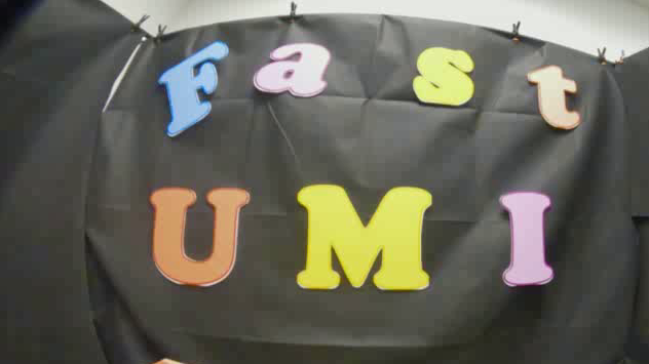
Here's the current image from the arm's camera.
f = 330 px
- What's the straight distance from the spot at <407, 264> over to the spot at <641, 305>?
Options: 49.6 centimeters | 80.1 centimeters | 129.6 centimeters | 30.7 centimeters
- 80.1 centimeters
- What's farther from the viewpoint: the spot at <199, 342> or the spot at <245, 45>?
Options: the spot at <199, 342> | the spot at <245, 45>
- the spot at <245, 45>
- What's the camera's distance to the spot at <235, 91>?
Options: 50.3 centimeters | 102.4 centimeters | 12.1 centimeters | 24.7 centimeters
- 102.4 centimeters
